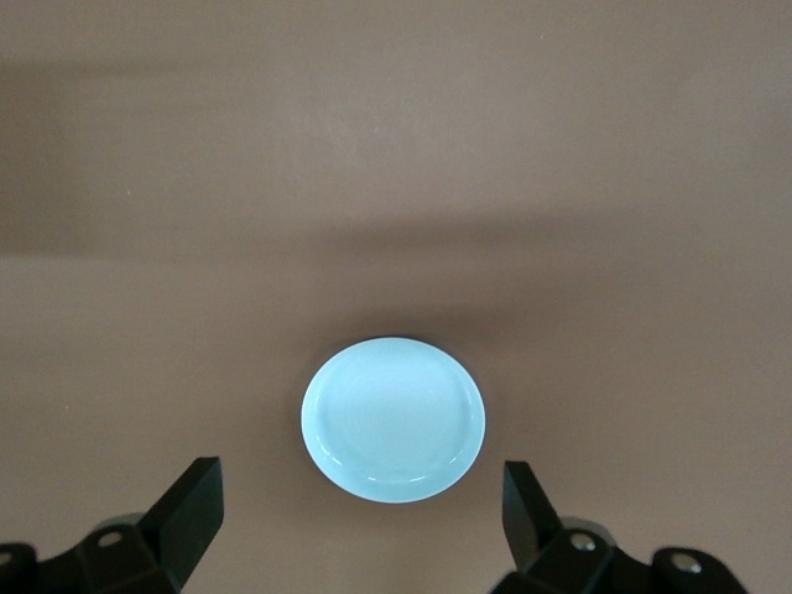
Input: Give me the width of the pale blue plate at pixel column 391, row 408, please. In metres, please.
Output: 0.185 metres.
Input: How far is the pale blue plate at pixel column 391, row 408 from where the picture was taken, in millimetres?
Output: 490 millimetres.
